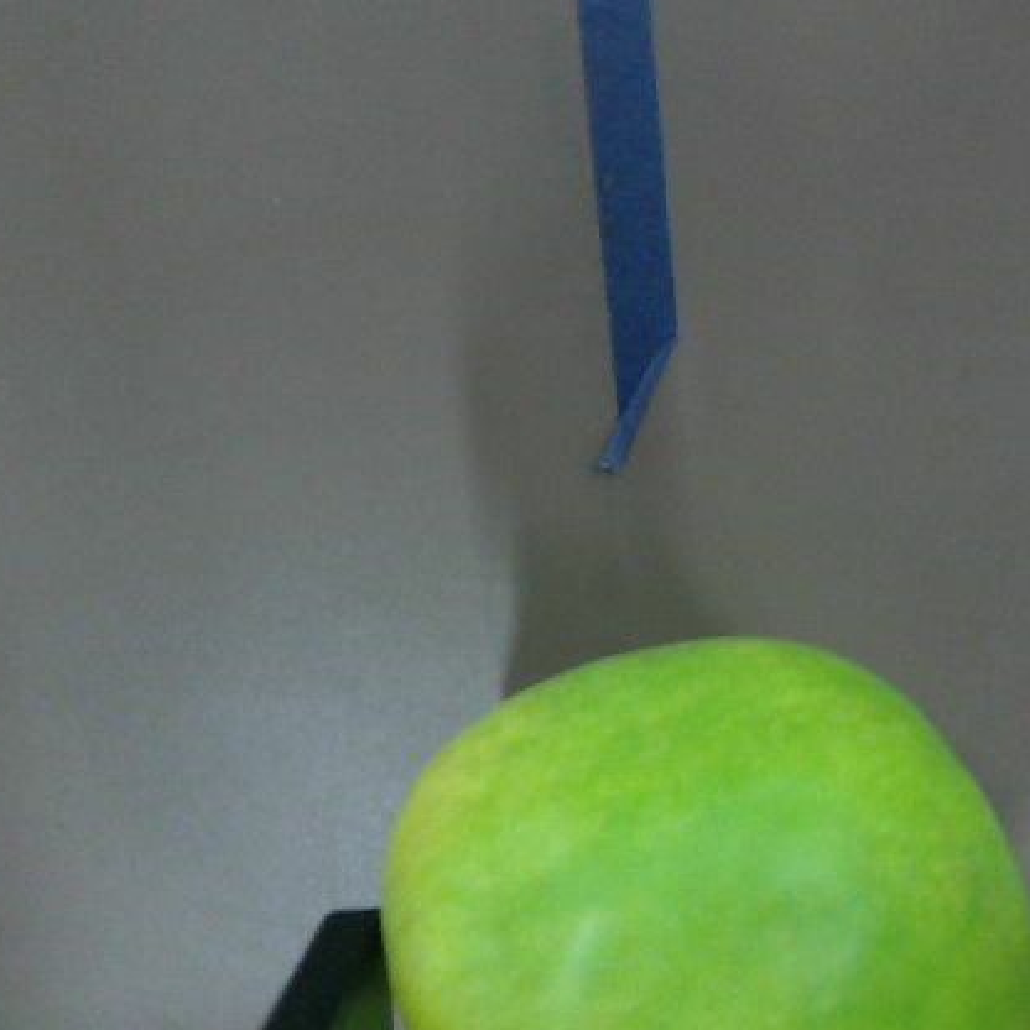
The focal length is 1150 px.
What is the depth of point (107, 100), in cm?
16.6
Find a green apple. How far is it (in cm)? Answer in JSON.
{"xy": [701, 875], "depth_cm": 13.0}
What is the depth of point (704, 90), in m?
0.161
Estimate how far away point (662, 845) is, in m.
0.132
